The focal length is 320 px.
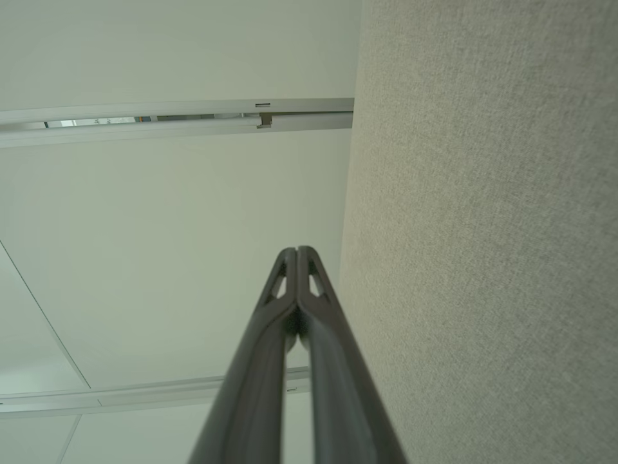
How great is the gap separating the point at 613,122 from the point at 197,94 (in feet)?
2.461

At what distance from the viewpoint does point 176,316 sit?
1037 millimetres

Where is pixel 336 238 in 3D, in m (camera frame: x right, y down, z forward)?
(0.083, 0.021, 0.973)

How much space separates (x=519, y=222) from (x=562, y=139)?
43 millimetres

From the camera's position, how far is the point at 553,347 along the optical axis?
0.512 ft

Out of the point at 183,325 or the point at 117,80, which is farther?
the point at 183,325

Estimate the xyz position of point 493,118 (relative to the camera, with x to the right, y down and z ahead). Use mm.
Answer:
(99, -61, 175)

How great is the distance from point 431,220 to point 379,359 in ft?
0.667

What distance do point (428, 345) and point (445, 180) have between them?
131 mm

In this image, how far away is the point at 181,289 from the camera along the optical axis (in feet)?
3.237

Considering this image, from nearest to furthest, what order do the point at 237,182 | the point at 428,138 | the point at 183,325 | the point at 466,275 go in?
the point at 466,275, the point at 428,138, the point at 237,182, the point at 183,325

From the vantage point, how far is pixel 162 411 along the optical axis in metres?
1.127

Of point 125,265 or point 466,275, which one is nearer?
point 466,275

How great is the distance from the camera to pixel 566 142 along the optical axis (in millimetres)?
139

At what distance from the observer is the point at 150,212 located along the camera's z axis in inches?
32.95

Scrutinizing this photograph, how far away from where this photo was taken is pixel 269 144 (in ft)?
2.620

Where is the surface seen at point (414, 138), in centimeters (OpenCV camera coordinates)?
(8.3, -7.3, 25.3)

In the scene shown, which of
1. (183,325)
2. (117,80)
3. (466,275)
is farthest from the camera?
(183,325)

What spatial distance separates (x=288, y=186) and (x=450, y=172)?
2.216 feet

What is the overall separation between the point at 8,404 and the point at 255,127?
55.03 inches

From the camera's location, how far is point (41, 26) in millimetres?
583

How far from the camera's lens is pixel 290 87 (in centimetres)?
73.6
